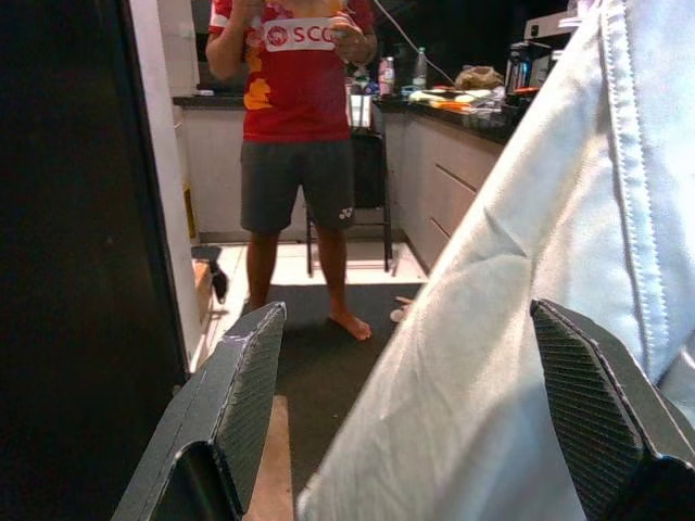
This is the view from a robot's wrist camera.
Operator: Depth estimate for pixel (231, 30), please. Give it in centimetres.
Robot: 116.6
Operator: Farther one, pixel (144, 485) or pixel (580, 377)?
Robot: pixel (580, 377)
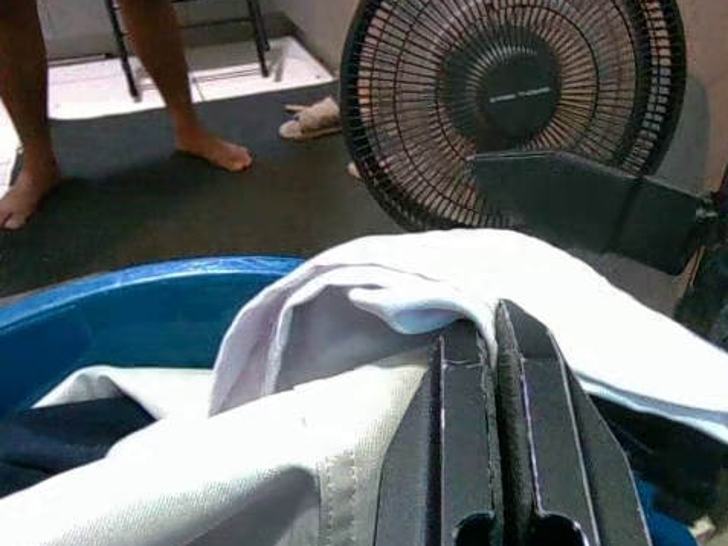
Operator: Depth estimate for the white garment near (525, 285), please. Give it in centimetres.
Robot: 11.5
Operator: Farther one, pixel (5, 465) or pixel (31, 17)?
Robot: pixel (31, 17)
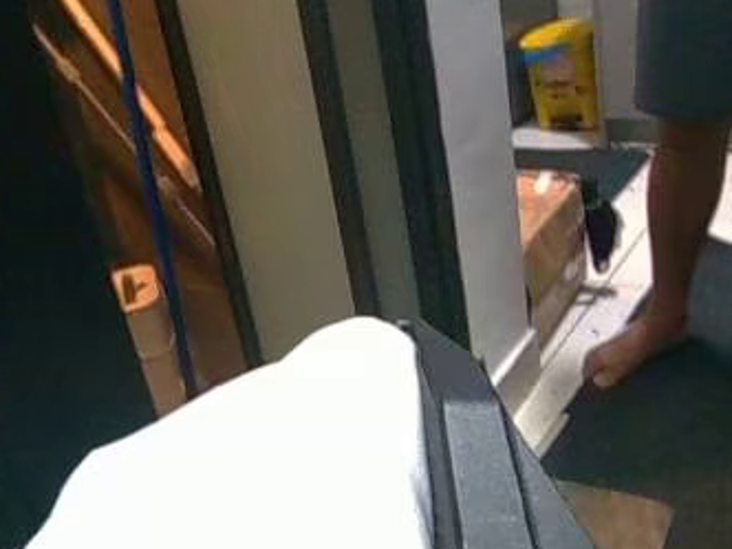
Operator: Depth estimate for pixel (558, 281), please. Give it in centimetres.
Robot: 157.6
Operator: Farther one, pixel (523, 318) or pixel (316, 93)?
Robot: pixel (523, 318)
